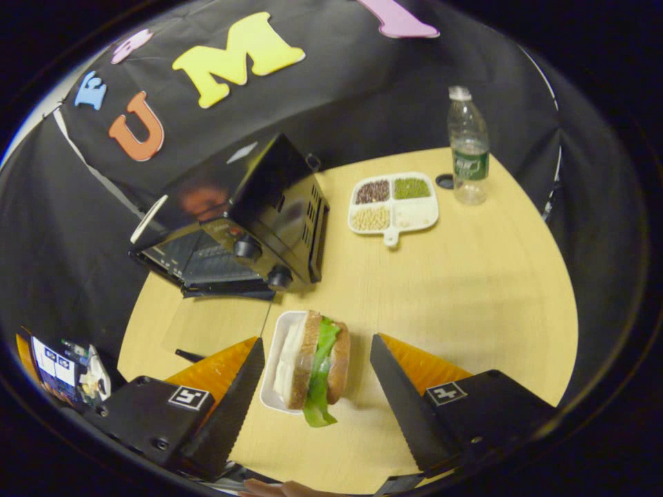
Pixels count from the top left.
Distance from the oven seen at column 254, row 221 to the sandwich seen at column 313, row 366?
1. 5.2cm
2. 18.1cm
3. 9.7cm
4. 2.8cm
2
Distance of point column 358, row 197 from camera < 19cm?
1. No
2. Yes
1
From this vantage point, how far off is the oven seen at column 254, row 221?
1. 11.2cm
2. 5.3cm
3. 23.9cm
3
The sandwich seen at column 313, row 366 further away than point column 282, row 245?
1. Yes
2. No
2
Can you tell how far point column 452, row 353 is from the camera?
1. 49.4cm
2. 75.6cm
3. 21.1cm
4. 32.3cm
3
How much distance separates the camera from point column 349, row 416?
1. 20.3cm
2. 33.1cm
1
